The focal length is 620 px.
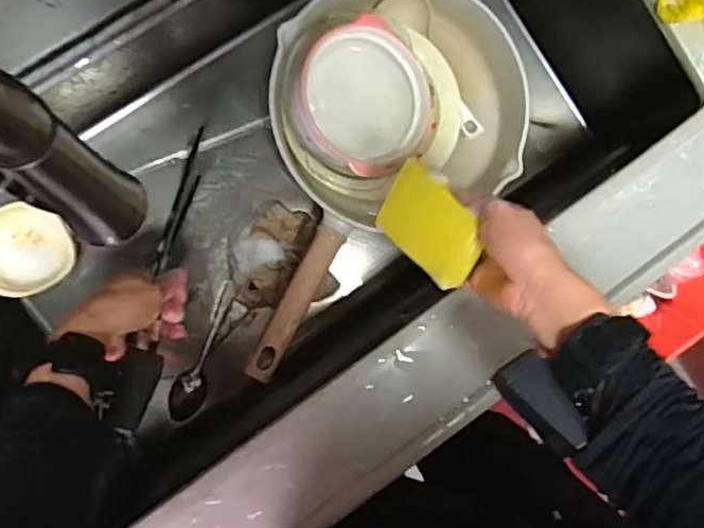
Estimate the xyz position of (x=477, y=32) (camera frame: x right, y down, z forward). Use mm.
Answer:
(149, -271, 705)

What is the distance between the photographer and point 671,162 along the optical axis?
565 mm

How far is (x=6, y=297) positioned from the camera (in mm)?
706

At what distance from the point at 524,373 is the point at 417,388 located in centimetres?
16.3

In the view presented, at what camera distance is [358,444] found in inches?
21.69

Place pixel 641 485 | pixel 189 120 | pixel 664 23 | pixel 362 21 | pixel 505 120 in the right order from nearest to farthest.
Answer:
1. pixel 641 485
2. pixel 664 23
3. pixel 362 21
4. pixel 505 120
5. pixel 189 120

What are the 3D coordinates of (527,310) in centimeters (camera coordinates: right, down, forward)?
(12.9, 3.3, 44.1)

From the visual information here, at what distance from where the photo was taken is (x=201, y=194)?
0.75 m

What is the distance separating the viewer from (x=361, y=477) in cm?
55.1

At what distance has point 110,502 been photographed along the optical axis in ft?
2.40

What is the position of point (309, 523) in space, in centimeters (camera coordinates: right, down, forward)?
(-3.3, 22.2, 54.7)

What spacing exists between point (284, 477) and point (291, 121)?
35.1 cm

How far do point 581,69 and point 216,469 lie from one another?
0.61 meters

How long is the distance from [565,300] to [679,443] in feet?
0.37

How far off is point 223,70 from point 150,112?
0.395 ft

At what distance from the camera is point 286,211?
751 millimetres

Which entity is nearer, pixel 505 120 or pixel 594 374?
pixel 594 374

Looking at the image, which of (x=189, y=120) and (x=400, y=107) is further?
(x=189, y=120)

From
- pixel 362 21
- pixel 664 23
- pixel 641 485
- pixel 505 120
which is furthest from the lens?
pixel 505 120

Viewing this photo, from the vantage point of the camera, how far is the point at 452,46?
731 millimetres

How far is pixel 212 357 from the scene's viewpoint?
0.76 m

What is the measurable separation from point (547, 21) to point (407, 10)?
0.18 m

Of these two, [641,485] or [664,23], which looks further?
[664,23]
